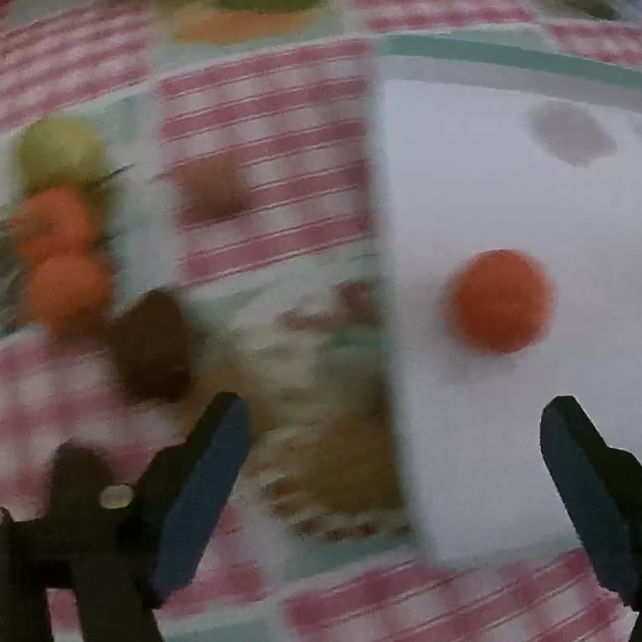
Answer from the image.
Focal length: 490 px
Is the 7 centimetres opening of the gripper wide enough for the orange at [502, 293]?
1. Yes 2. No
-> 1
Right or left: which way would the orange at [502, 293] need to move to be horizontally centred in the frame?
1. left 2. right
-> 1
